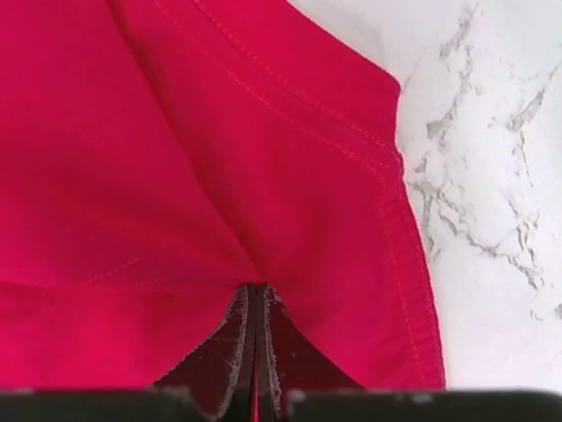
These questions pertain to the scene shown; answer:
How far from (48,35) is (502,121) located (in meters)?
0.14

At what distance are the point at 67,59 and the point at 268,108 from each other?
2.30 inches

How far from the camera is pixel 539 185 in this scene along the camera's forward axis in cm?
16.8

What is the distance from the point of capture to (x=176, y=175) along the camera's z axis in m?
0.15

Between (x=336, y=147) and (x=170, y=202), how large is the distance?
0.171 ft

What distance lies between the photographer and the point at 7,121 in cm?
14.0

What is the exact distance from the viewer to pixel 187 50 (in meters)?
0.14

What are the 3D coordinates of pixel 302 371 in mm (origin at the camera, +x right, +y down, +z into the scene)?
(4, 27, 84)

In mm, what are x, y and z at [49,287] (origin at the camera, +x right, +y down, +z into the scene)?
(-71, 23, 151)

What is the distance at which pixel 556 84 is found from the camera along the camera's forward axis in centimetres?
16.5

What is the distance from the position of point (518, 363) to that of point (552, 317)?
0.02 m

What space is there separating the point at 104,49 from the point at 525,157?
135 millimetres

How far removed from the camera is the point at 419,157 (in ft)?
0.53

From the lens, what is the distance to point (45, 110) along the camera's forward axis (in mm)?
141

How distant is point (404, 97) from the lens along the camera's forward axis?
160mm

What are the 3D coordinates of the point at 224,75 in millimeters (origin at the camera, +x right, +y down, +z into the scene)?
(-16, -39, 146)

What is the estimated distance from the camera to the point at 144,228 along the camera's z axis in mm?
146

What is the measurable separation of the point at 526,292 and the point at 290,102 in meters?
0.10

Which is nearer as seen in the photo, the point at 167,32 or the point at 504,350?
the point at 167,32

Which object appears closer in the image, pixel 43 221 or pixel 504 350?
pixel 43 221

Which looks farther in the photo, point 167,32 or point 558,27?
point 558,27
